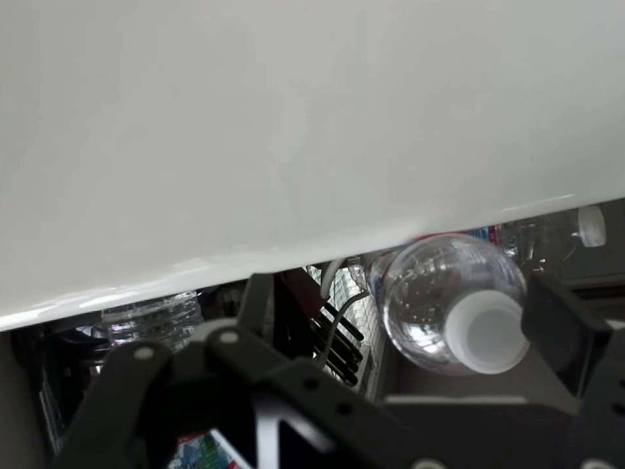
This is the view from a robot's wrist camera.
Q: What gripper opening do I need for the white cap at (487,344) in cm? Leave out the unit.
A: 2.6
